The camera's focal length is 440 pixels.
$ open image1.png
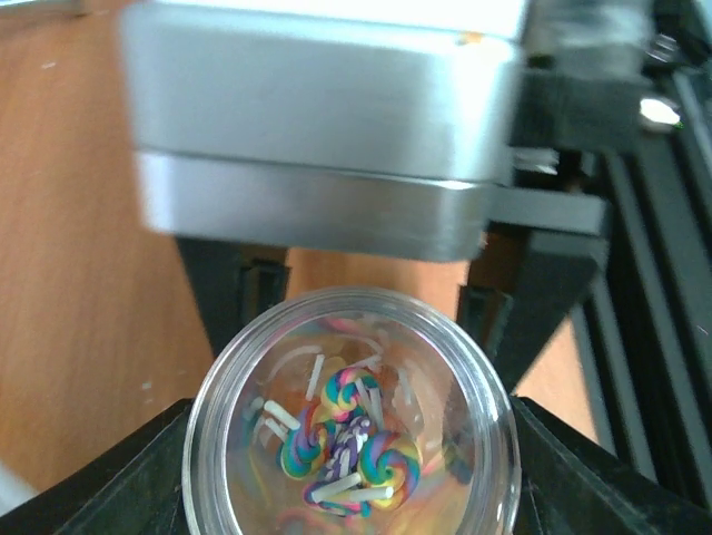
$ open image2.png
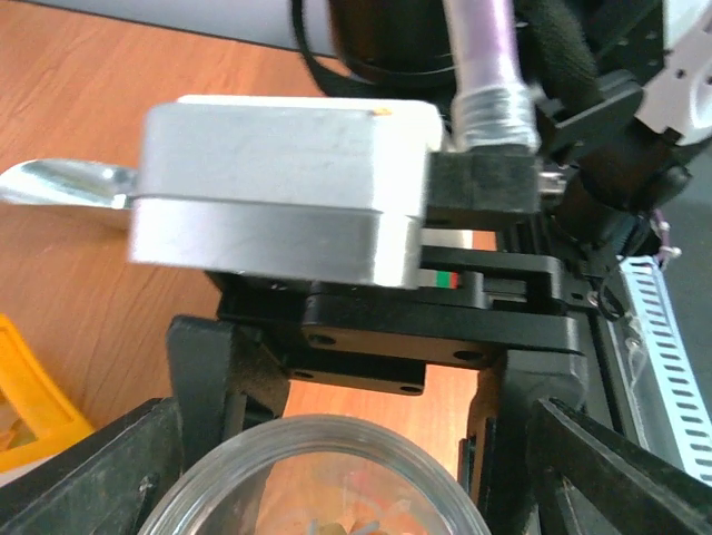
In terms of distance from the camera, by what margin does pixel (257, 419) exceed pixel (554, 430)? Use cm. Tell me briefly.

Around 5.3 cm deeper.

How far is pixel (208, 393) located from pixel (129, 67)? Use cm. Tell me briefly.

Close to 53.6 cm.

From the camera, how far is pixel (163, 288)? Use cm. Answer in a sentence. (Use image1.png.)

Pixel (163, 288) sits about 21.8 cm away.

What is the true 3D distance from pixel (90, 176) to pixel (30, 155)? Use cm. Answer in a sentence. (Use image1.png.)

It's about 3.8 cm.

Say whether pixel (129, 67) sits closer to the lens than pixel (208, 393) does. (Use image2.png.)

No.

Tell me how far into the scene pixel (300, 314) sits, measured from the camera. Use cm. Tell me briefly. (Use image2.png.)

12.6 cm.

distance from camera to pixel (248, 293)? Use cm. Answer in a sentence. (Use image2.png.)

I'd estimate 13.0 cm.

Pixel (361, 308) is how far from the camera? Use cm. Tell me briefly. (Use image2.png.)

11.3 cm.

